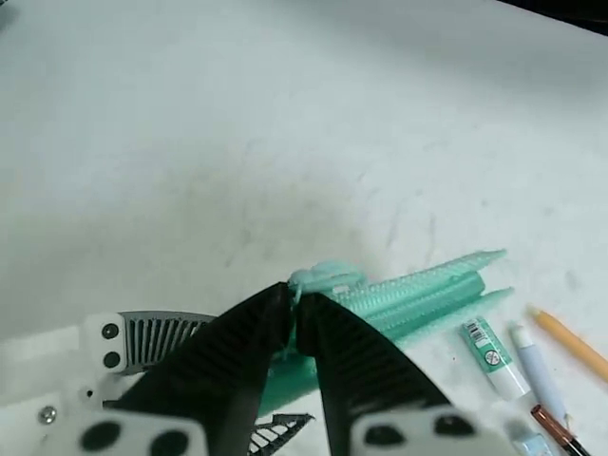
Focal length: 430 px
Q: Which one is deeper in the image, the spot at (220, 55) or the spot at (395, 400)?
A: spot at (220, 55)
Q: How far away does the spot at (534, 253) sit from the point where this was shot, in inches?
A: 13.4
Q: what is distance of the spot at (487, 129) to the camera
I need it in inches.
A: 14.8
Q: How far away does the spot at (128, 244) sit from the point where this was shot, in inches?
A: 14.3
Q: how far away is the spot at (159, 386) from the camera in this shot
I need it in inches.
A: 3.5
